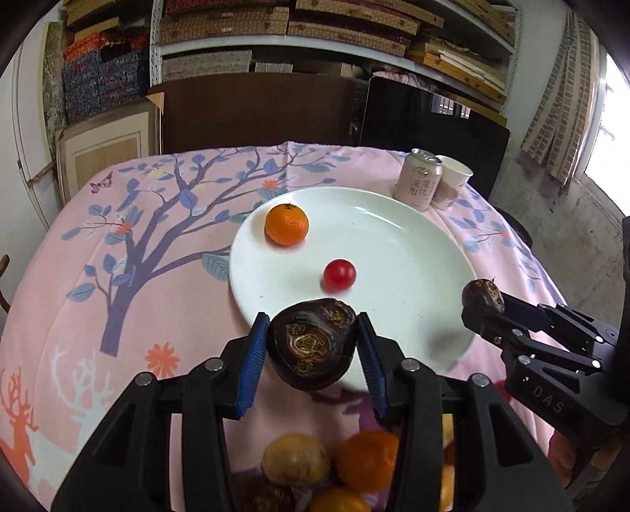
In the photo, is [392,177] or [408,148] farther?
[408,148]

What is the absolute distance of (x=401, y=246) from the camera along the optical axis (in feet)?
0.96

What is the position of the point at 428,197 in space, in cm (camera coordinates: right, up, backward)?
(19.1, 10.1, -35.2)

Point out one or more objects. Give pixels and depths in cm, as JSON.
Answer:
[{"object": "red cherry tomato", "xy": [339, 275], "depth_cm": 21.4}, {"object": "pink deer-and-tree tablecloth", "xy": [117, 275], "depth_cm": 20.6}, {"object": "dark purple round fruit", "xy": [313, 348], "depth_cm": 10.2}, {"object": "white plate", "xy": [409, 251], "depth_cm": 28.5}]

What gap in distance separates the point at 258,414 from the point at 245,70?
1.14 metres

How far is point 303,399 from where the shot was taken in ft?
0.53

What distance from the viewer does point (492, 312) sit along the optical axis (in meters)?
0.12

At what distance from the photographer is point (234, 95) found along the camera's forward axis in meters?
0.79

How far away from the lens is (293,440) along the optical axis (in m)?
0.11

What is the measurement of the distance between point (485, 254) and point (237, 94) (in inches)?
39.57

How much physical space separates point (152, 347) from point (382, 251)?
0.26 metres

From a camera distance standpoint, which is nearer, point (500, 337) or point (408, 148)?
point (500, 337)

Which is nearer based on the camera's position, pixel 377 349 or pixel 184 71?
pixel 377 349

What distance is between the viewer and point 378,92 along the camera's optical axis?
0.81 metres

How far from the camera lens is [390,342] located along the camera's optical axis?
90 millimetres

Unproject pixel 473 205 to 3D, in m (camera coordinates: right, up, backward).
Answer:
(0.329, 0.109, -0.404)

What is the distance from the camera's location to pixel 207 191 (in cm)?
32.8

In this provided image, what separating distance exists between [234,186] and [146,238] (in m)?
0.15
